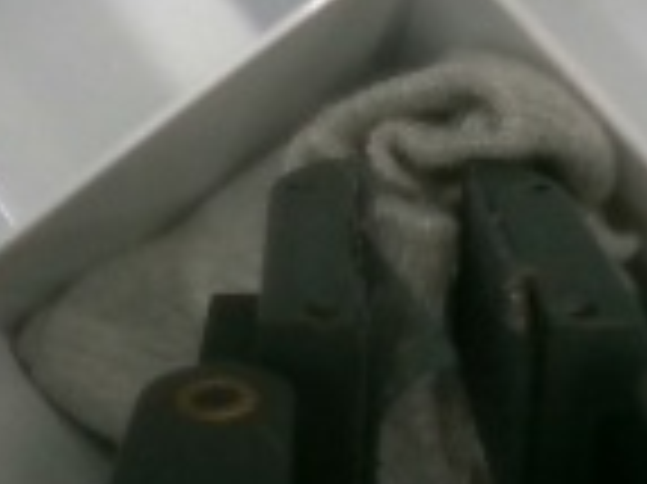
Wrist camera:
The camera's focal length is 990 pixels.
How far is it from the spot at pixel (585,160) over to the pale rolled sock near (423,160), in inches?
Approximately 0.6 inches.
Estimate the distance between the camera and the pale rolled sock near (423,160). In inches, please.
Approximately 3.9 inches.
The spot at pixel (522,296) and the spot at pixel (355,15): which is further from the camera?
The spot at pixel (355,15).
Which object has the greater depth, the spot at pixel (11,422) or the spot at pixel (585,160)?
The spot at pixel (11,422).
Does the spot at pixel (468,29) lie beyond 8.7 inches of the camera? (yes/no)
No.
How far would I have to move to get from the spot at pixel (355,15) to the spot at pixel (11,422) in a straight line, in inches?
Approximately 2.6 inches.
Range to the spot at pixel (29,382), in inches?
Approximately 4.7 inches.
